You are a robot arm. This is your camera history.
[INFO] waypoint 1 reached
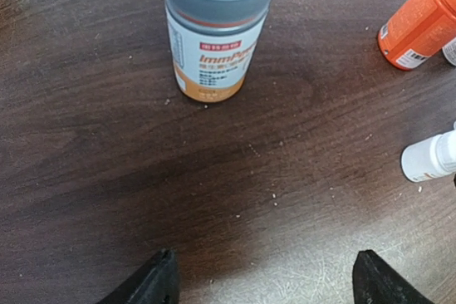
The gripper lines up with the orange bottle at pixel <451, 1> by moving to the right.
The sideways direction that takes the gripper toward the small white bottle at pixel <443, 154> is right.
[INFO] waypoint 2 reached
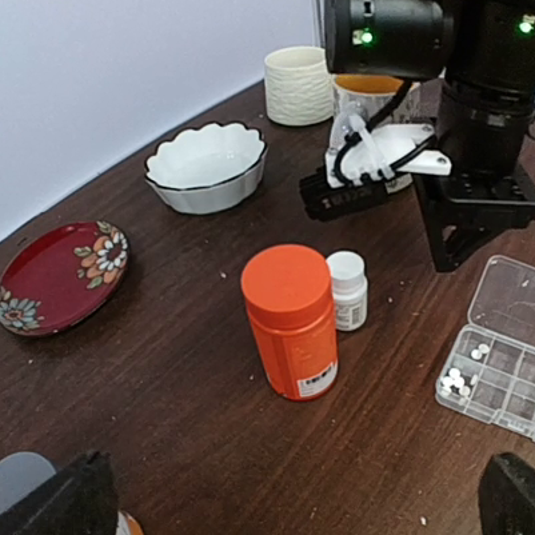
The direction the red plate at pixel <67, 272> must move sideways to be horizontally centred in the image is right.
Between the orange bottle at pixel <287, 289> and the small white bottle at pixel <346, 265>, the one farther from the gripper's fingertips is the small white bottle.
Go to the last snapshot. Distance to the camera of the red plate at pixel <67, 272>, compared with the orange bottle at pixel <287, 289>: farther.
